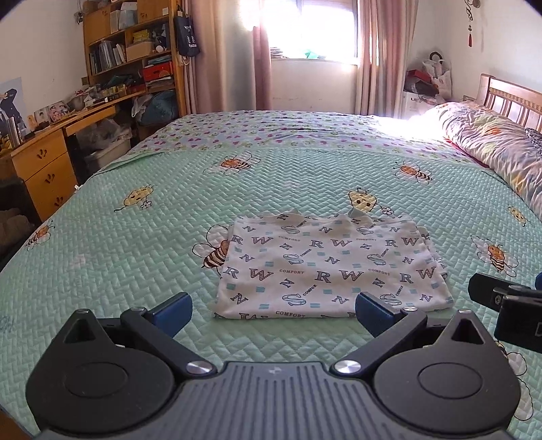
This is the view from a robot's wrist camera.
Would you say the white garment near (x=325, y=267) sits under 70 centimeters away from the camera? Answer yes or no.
yes
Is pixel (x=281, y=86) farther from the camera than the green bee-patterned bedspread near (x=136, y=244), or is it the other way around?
Farther: pixel (x=281, y=86)
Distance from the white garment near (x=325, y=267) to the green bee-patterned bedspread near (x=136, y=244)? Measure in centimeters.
Roughly 36.6 centimeters.
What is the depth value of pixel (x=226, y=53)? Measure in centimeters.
Maybe 182.0 centimeters.
